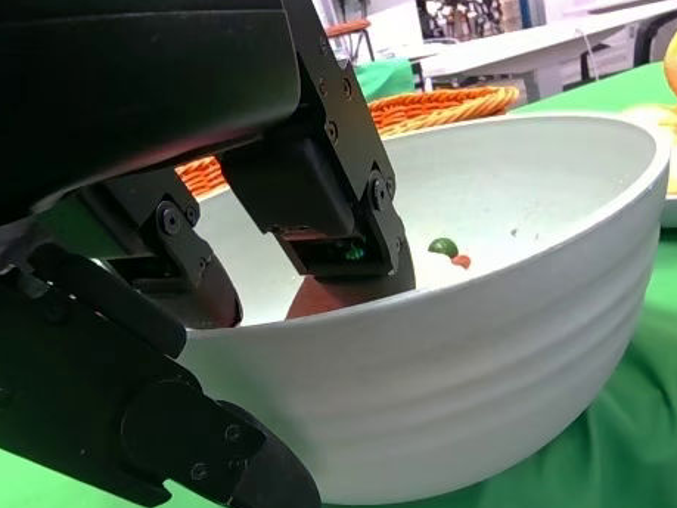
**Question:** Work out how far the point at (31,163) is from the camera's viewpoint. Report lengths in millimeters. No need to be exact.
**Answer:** 69 millimeters

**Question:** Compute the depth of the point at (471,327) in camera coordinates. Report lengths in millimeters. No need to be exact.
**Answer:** 132 millimeters

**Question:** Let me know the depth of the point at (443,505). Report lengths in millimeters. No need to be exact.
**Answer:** 193 millimeters

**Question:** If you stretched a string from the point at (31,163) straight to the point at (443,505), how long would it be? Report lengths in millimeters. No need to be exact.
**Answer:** 172 millimeters

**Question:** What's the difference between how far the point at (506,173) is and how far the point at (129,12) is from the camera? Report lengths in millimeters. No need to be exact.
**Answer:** 196 millimeters

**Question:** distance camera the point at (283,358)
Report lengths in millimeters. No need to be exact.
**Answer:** 134 millimeters

